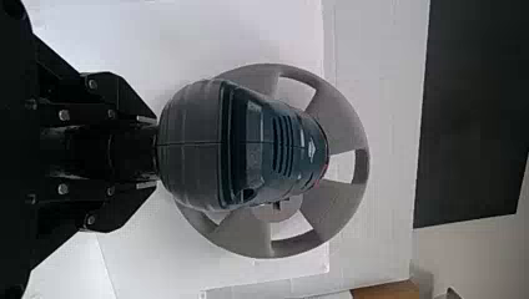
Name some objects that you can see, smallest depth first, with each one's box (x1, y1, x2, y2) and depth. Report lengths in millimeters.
- gray plastic wheel: [178, 64, 369, 258]; 385 mm
- black panel: [414, 0, 529, 228]; 1214 mm

